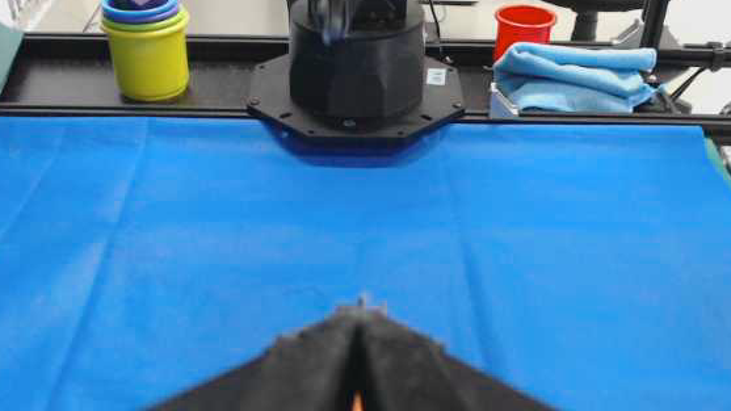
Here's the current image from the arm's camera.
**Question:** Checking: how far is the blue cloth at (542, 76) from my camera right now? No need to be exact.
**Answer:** ~90cm

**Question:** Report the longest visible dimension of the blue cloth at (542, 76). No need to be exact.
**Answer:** ~16cm

